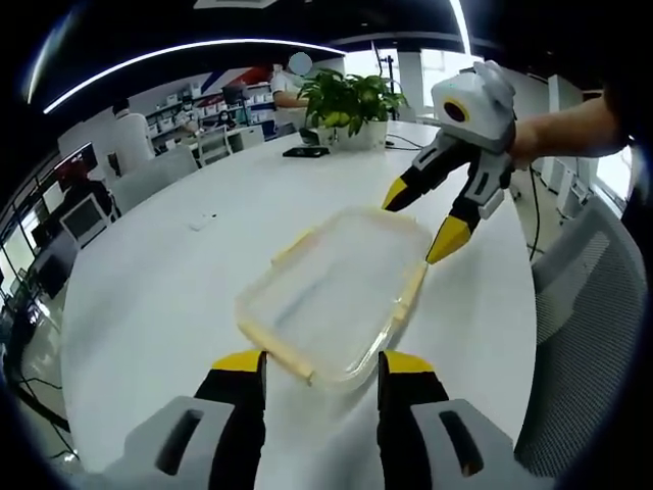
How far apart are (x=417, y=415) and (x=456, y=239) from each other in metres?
0.146

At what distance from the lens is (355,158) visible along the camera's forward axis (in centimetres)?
62.6

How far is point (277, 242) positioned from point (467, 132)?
0.937ft

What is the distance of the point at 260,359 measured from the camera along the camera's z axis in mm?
92

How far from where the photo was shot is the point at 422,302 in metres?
0.212

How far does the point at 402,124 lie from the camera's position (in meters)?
1.347

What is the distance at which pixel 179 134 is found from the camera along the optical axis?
3834mm

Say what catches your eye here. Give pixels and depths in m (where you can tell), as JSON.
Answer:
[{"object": "container", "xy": [337, 290]}, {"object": "table", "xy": [154, 295], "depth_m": 0.251}]

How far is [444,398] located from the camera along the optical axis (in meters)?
0.056

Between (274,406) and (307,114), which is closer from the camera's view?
(274,406)

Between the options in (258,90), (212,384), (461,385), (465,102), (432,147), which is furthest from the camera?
(258,90)

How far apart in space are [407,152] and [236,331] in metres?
0.753

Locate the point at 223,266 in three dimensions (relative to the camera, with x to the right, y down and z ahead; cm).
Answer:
(-14.2, 2.1, 28.8)

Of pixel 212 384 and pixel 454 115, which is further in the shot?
pixel 454 115

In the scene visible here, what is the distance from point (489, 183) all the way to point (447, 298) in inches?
5.25

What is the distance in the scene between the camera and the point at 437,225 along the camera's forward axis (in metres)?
0.319

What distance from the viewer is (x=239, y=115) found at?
3.585 metres

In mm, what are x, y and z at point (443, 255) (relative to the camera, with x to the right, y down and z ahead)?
(102, 3, 163)
